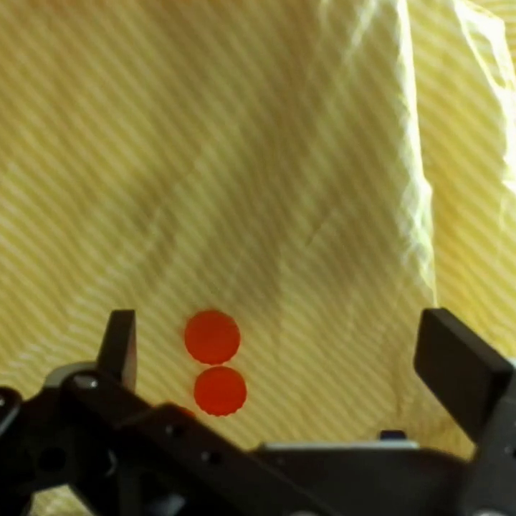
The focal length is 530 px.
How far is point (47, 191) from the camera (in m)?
0.270
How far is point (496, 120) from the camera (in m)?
0.244
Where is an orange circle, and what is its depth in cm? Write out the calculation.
Location: (218, 382)
Opposite edges: (194, 390), (246, 390)
Apparent size = 246 − 194 = 52 px
Actual size ≈ 3.1 cm
Distance = focal length × actual size / apparent size = 530 × 3.1 / 52 = 31.6 cm
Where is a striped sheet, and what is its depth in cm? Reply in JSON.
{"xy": [320, 165], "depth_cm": 25.1}
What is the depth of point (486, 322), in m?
0.273
